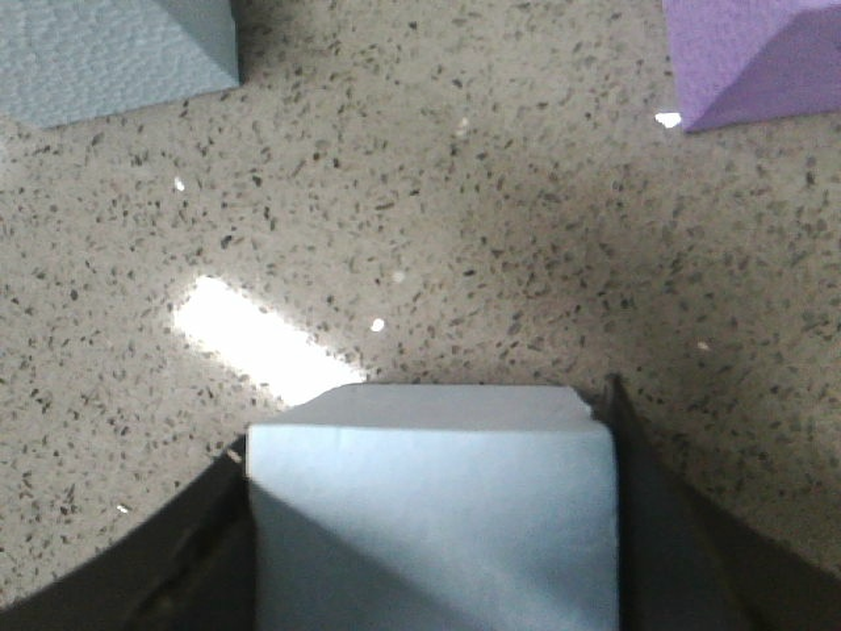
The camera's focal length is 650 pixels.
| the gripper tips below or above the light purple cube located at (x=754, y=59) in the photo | below |
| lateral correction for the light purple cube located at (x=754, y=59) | right |
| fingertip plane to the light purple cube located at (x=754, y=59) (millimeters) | 29 |
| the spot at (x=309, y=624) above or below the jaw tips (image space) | below |
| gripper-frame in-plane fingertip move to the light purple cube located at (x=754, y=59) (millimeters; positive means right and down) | [58, -70] |
